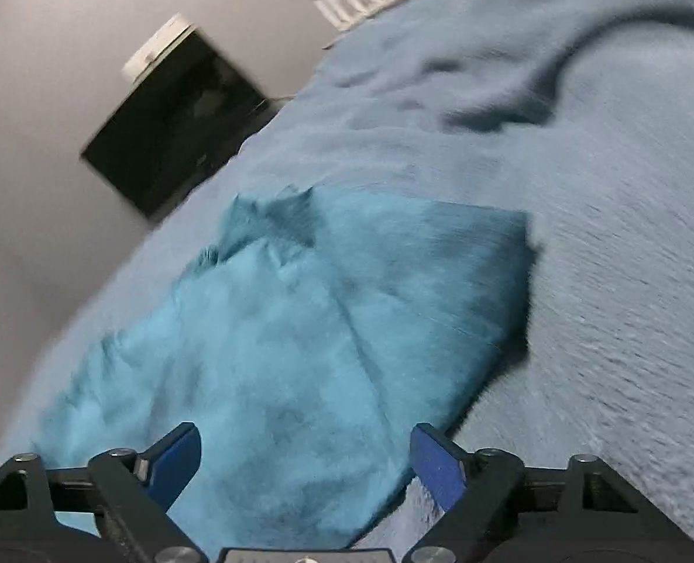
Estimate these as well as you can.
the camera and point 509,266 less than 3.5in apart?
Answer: No
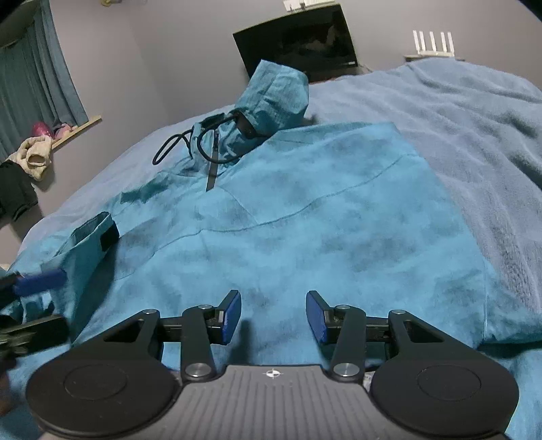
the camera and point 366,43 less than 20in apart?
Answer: No
